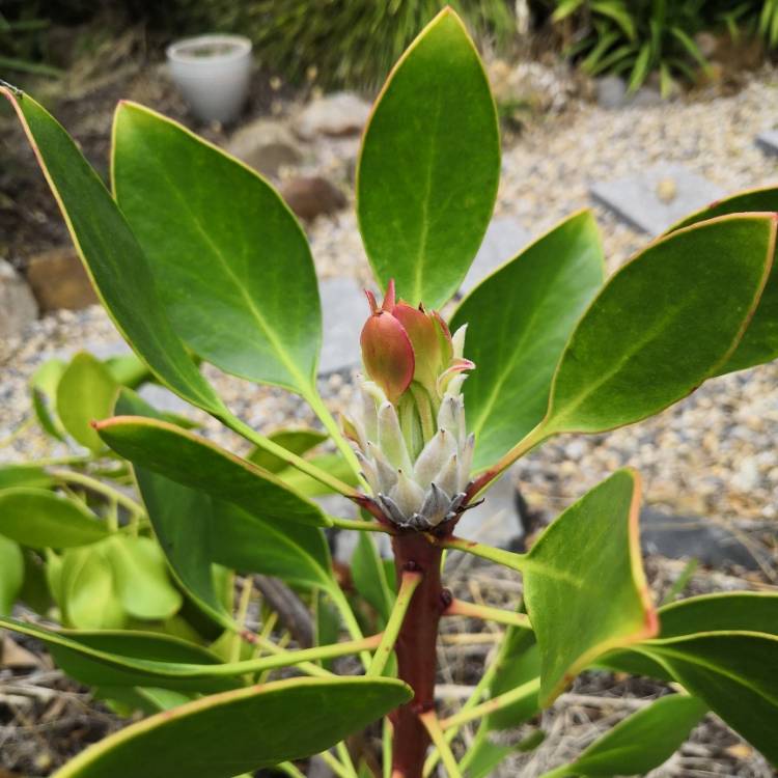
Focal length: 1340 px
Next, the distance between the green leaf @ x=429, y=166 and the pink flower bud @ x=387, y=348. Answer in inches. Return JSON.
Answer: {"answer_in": 3.2}
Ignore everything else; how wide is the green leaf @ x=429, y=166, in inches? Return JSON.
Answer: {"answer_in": 1.9}
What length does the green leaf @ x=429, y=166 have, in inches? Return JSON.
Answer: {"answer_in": 4.2}
